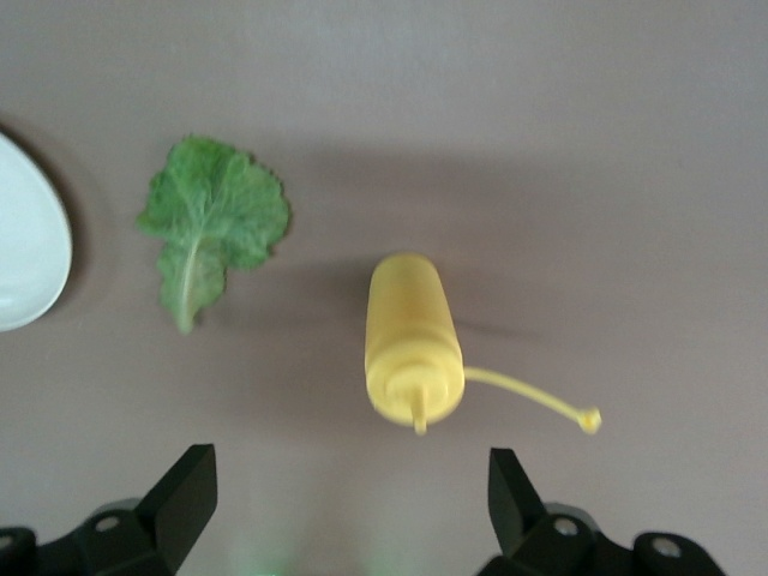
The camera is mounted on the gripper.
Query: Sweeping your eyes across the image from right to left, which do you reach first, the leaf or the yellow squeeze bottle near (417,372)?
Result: The yellow squeeze bottle.
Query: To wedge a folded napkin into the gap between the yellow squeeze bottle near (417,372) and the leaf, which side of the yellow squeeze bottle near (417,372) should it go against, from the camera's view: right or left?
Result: Left.
